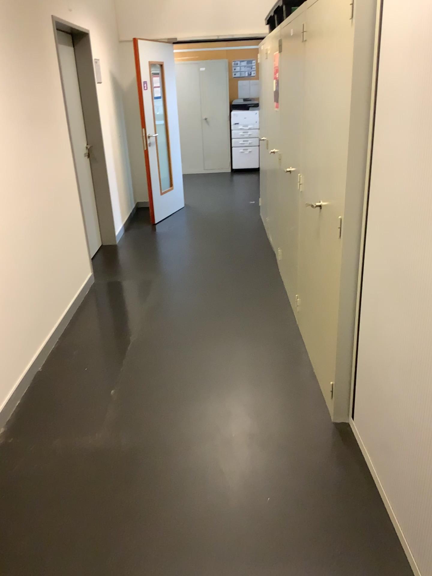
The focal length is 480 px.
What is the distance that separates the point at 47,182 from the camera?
3078 millimetres

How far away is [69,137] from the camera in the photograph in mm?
3953

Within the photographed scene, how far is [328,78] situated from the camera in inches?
80.5

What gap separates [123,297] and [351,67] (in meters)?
2.54

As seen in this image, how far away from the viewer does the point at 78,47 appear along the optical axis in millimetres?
4359

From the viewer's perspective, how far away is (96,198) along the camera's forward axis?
4.72m

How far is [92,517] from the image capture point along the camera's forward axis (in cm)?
184

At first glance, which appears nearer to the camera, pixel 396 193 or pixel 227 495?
pixel 396 193

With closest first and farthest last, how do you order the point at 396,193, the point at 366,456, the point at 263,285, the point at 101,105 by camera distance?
the point at 396,193
the point at 366,456
the point at 263,285
the point at 101,105

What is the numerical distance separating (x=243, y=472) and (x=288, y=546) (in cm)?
38

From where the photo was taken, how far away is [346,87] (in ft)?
5.97

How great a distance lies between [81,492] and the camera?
196 centimetres

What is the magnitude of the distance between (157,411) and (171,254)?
252 cm

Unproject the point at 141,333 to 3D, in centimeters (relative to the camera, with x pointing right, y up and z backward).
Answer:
(-49, -35, -322)

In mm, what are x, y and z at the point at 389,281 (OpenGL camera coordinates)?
(594, 1, -1631)

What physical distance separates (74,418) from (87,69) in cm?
353

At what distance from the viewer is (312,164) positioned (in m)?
2.50

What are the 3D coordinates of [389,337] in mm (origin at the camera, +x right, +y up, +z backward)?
(603, -193, -1657)

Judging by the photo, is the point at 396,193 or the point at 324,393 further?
the point at 324,393

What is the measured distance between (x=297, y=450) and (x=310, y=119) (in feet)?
5.38

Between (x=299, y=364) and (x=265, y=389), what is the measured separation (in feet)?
1.04

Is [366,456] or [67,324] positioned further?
[67,324]

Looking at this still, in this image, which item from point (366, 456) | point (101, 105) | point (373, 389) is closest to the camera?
point (373, 389)
